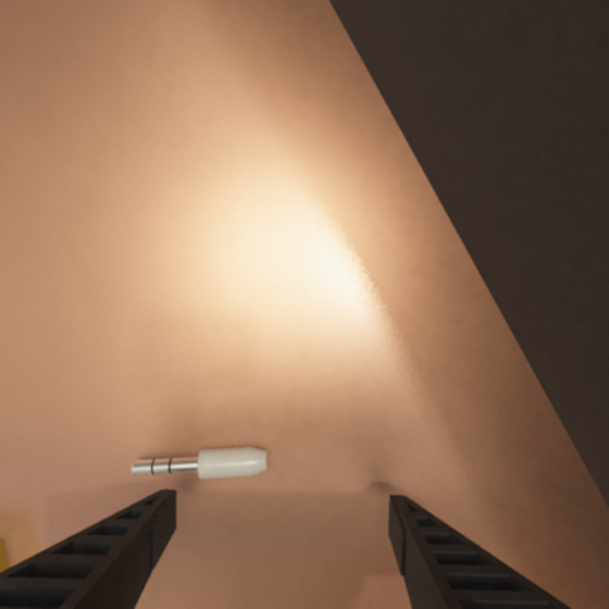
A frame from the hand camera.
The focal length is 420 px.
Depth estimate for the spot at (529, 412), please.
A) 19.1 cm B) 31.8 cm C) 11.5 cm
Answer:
A) 19.1 cm
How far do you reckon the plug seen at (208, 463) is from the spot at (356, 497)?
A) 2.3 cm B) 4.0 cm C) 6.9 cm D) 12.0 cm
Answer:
C) 6.9 cm
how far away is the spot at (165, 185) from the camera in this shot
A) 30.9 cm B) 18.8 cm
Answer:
B) 18.8 cm
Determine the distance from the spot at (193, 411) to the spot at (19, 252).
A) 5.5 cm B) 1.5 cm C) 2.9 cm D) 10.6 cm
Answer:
D) 10.6 cm
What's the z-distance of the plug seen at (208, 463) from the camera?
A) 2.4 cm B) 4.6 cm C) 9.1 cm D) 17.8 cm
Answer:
D) 17.8 cm
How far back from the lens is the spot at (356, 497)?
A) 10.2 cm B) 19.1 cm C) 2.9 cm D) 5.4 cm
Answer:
B) 19.1 cm
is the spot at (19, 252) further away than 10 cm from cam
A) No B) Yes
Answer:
B) Yes
